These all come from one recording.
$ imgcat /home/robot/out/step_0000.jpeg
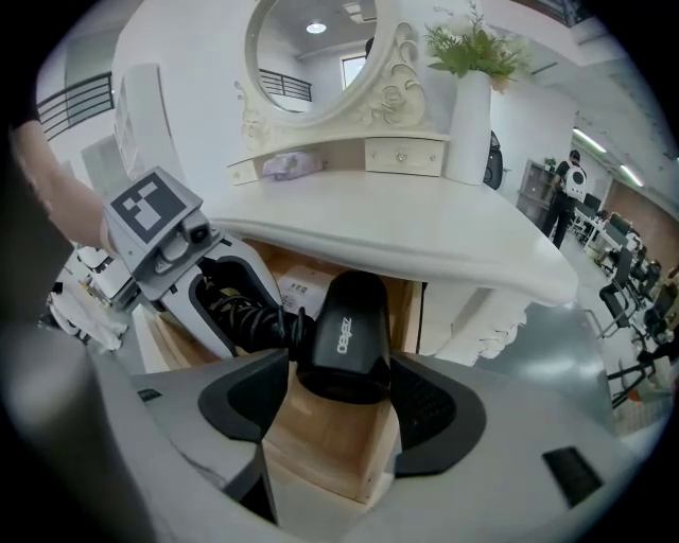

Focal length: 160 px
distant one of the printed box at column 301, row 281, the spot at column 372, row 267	The printed box at column 301, row 281
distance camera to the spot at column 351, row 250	13 cm
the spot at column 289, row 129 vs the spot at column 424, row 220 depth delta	27 cm
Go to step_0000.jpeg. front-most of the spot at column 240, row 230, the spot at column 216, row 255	The spot at column 216, row 255
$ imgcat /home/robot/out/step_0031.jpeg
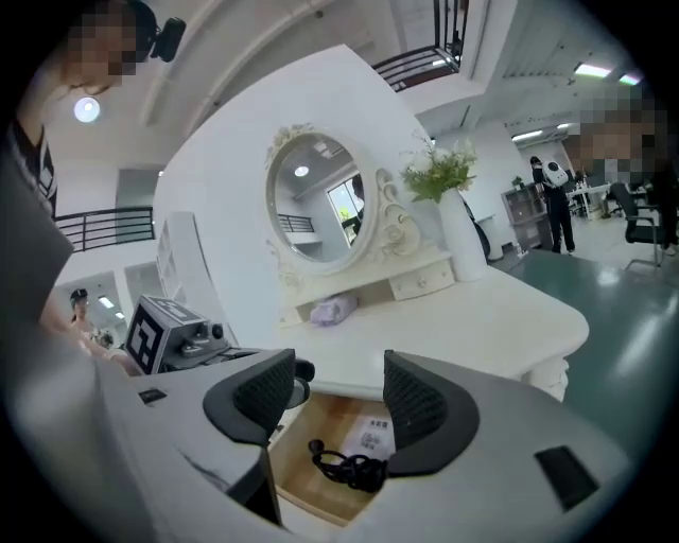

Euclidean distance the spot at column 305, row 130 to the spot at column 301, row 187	24 cm
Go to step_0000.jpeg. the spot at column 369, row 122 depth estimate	34 cm
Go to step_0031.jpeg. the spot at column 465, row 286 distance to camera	33 cm
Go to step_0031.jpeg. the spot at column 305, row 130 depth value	54 cm
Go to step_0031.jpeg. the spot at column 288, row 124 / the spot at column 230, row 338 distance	152 cm
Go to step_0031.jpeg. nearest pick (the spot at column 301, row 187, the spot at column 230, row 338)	The spot at column 301, row 187
